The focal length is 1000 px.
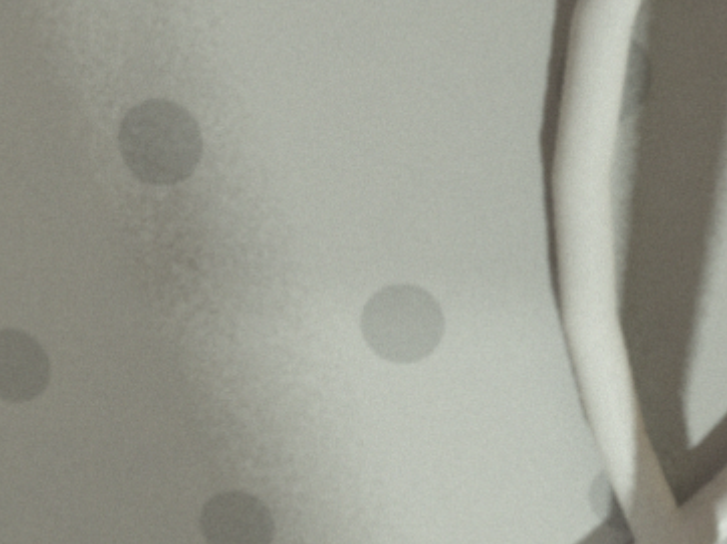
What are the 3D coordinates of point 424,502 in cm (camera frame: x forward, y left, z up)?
(11.0, -0.7, -2.5)

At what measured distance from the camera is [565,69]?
97 millimetres

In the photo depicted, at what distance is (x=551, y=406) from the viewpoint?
105mm

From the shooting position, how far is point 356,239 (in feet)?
0.34

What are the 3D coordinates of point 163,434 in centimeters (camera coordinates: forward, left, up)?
(11.0, 2.2, -1.8)

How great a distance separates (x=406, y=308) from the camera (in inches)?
4.09

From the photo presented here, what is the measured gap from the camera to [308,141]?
0.10 m

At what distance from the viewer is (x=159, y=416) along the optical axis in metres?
0.11

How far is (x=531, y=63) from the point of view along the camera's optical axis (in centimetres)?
9.7

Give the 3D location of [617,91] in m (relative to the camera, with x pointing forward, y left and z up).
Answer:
(0.092, -0.023, 0.016)

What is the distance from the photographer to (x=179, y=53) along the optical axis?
0.10 meters

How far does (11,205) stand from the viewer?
0.10 m
